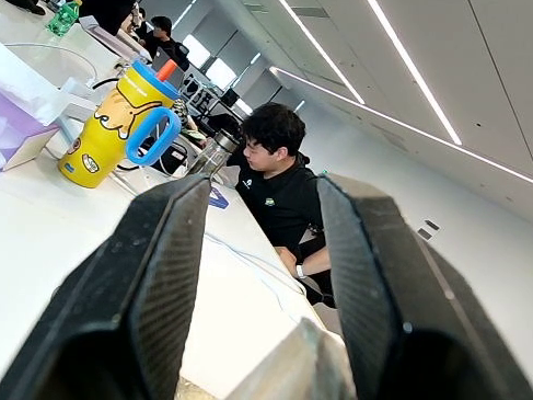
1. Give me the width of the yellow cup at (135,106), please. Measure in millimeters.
About 99 mm
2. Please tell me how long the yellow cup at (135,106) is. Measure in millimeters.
About 180 mm
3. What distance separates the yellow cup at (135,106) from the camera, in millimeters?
About 425 mm
